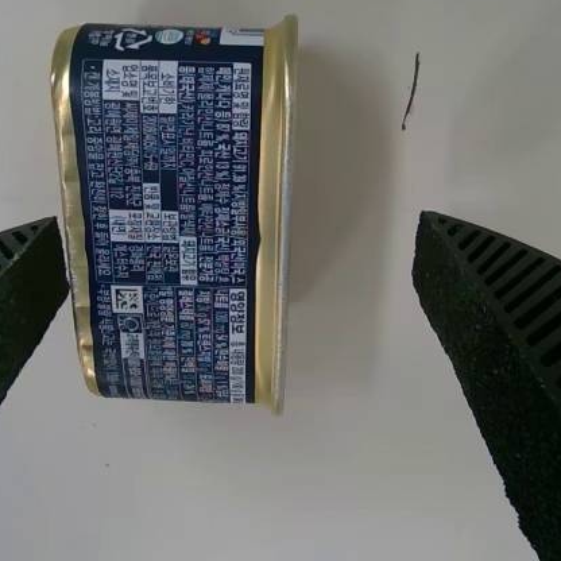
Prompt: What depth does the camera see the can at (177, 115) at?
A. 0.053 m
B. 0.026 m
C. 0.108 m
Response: C

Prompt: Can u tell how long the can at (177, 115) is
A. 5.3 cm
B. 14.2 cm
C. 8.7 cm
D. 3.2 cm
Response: C

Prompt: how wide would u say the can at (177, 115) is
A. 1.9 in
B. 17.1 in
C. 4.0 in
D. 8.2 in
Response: A

